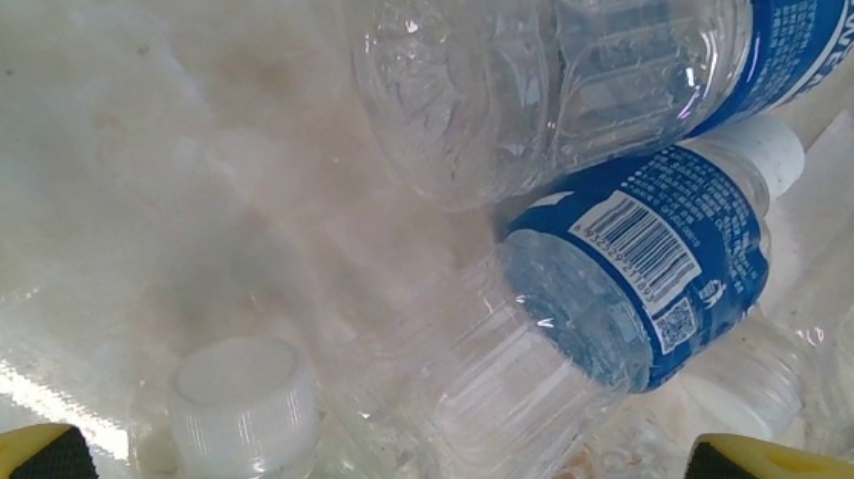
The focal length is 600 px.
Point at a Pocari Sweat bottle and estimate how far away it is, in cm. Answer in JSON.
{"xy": [628, 268], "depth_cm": 14.6}
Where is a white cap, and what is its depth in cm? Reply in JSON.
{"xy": [244, 394], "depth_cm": 12.9}
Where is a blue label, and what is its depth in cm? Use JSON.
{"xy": [664, 222], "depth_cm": 15.1}
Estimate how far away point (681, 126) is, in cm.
13.9
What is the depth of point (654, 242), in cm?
14.9
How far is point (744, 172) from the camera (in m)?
0.17
